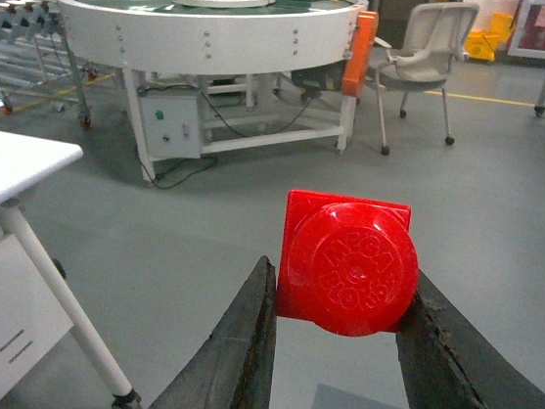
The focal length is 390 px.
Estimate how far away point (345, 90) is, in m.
2.032
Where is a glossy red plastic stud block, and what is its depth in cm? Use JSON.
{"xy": [348, 259], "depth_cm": 7.9}
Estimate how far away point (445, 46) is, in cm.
218.9
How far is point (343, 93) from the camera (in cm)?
204.2
